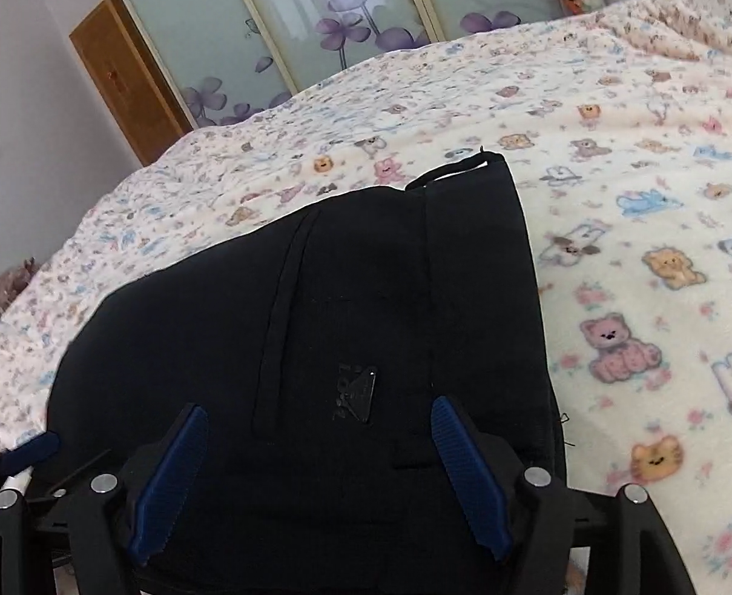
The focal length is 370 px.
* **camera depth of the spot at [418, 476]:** 0.106 m
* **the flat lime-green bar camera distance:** No flat lime-green bar in this image
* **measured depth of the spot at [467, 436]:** 0.088 m
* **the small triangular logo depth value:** 0.133 m
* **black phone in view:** No
